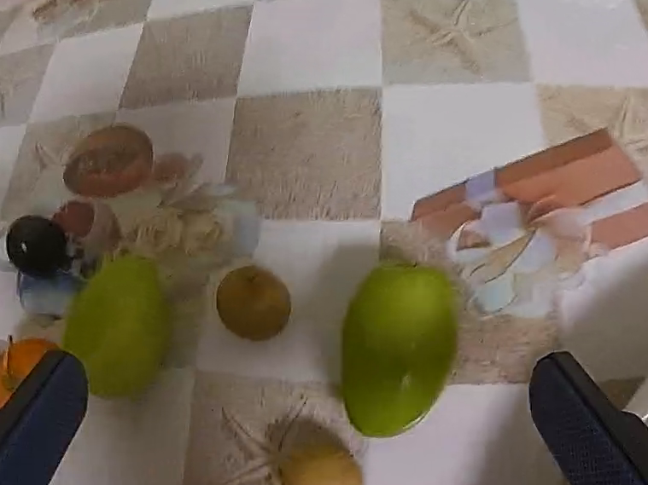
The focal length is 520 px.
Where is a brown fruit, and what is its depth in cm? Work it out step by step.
Pixel: (253, 298)
Edges: (253, 265), (253, 340)
Apparent size = 340 - 265 = 75 px
True size ~ 2.5 cm
Depth = focal length * true size / apparent size = 520 * 2.5 / 75 = 17.3 cm
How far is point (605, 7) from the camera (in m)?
0.21
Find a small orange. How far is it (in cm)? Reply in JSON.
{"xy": [20, 356], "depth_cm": 17.1}
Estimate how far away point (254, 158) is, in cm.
21.8
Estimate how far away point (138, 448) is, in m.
0.18
